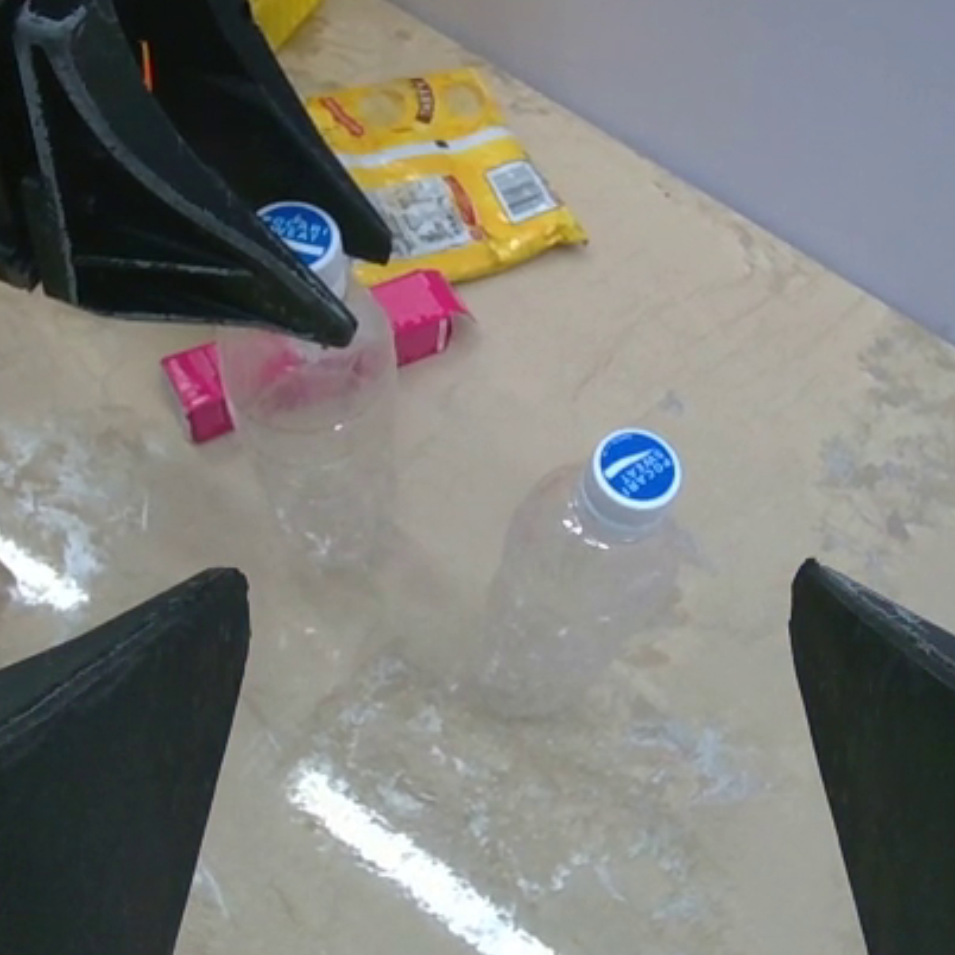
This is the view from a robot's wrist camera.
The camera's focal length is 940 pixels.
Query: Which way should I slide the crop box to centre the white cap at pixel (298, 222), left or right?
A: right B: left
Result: B
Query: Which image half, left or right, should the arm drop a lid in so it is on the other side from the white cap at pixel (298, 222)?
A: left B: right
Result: B
